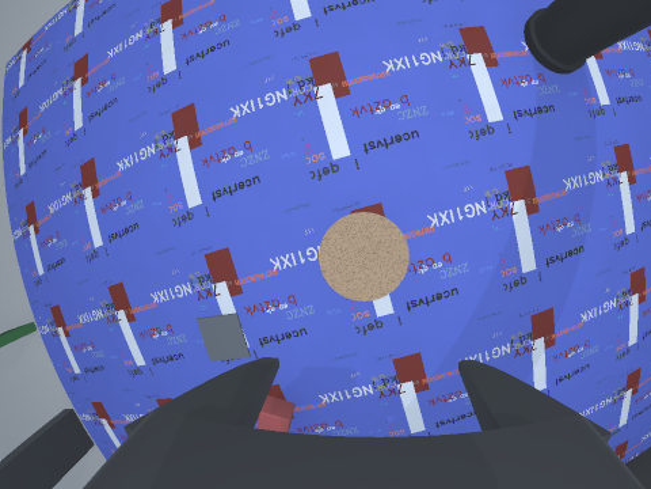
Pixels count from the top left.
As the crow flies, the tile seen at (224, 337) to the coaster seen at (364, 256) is 198 mm.
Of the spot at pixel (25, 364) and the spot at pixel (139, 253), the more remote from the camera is the spot at pixel (25, 364).
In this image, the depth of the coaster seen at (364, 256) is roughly 345 mm.
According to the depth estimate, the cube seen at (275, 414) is 352 mm from the camera.
